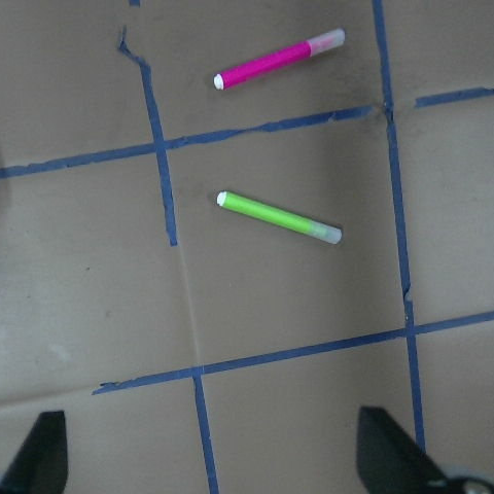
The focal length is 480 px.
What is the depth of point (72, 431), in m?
0.512
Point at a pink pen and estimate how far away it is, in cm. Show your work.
Position in the image: (330, 40)
Edges: (214, 83), (344, 35)
Size in the image = √((344 - 214)² + (83 - 35)²) = 139 px
Physical size ≈ 14.1 cm
Distance = focal length · physical size / size in the image = 480 · 14.1 / 139 = 48.7 cm
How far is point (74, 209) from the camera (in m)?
0.490
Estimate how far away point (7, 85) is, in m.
0.475
